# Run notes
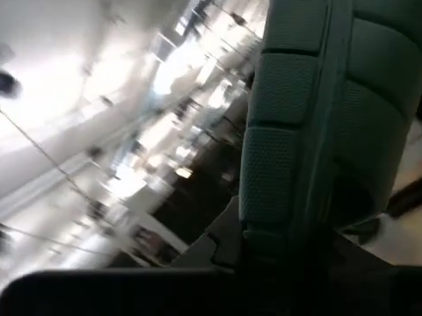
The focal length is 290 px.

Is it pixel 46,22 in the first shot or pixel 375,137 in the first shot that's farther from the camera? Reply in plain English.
My answer is pixel 46,22 in the first shot.

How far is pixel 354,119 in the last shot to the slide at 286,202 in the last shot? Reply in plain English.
Somewhere around 0.031 metres.

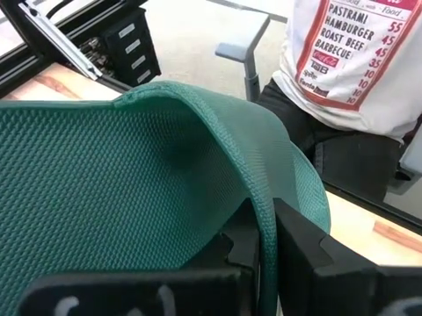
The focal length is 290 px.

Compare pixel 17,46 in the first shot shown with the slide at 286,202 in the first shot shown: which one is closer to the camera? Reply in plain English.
Should be the slide at 286,202 in the first shot shown.

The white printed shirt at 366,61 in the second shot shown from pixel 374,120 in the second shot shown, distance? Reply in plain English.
Close to 0.168 metres.

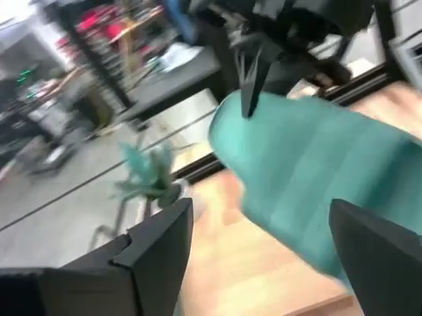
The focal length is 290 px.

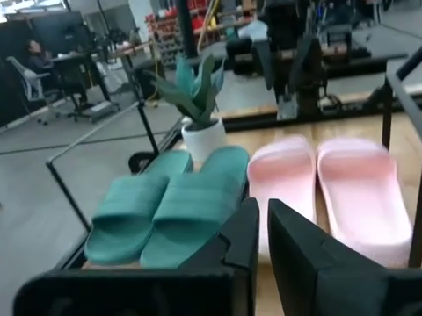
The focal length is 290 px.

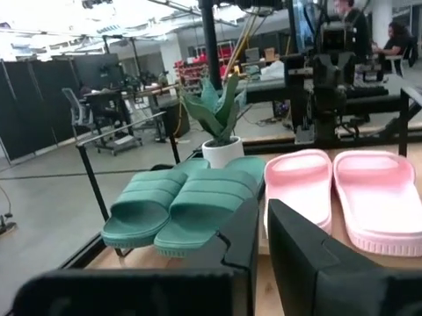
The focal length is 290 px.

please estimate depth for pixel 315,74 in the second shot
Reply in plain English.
The camera is 0.688 metres from pixel 315,74 in the second shot.

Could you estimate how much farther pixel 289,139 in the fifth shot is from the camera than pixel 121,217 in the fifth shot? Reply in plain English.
0.427 metres more distance.

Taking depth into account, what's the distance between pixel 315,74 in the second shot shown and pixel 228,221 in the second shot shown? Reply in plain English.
Somewhere around 0.693 metres.

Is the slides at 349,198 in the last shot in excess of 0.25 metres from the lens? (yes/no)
yes

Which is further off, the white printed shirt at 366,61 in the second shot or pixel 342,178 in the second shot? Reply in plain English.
The more distant is pixel 342,178 in the second shot.

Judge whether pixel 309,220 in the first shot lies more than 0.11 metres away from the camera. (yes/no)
no

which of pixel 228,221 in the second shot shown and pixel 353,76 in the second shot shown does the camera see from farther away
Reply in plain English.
It's pixel 353,76 in the second shot shown.

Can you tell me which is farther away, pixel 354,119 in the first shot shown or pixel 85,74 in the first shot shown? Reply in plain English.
Pixel 85,74 in the first shot shown is further away.

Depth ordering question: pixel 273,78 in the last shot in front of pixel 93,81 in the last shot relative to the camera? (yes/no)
yes

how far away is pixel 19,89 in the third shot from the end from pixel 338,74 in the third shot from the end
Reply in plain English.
Around 4.993 metres.

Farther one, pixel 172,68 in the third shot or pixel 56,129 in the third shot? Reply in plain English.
Pixel 56,129 in the third shot is the farther one.

